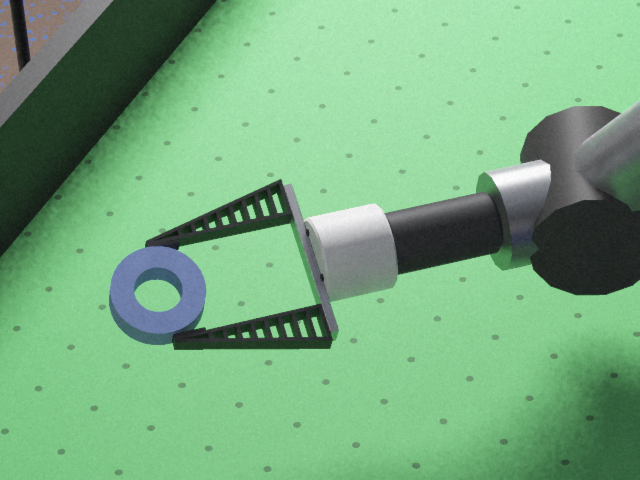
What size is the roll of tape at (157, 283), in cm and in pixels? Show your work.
Real size ≈ 6.6 cm
Edge pixels: (157, 246), (157, 344)
Size in the image = 344 - 246 = 98 px
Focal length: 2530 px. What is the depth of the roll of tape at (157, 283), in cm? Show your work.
Distance = focal length · real size / size in the image = 2530 · 6.6 / 98 = 170.4 cm
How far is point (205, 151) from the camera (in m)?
1.951
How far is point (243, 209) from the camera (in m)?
1.693
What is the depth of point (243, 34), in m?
2.058
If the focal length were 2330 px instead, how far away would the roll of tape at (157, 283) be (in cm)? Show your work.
Distance = focal length · real size / size in the image = 2330 · 6.6 / 98 = 156.9 cm
